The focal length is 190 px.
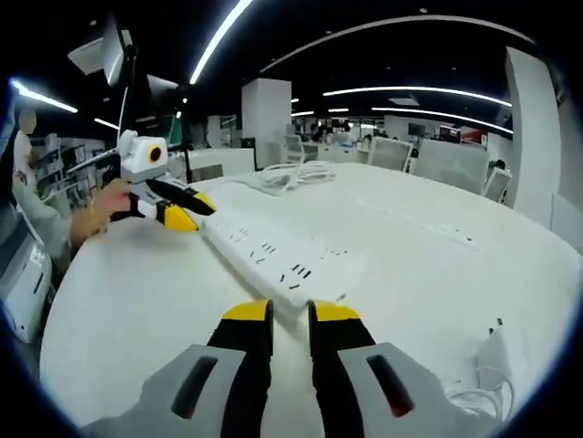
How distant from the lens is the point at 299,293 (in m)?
0.131

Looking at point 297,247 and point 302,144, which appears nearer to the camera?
point 297,247

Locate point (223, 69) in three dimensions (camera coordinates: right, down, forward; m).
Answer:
(-1.588, -3.451, 3.360)

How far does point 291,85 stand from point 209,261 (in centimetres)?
566.0

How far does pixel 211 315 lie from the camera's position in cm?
13.9

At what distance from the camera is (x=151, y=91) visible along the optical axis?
0.973 meters

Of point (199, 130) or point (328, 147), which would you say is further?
point (199, 130)

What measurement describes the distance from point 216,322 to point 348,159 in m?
2.658

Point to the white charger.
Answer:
[496,351]

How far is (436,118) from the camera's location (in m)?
3.397

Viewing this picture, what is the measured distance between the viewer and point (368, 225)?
11.48 inches

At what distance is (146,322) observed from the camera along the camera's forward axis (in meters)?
0.116

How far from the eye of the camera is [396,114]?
13.613ft

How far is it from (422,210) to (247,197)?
0.398 meters

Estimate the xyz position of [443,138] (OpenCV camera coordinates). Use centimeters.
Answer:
(362.3, -185.4, 322.4)

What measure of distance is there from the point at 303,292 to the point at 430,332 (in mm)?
118

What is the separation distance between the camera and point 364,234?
267 mm
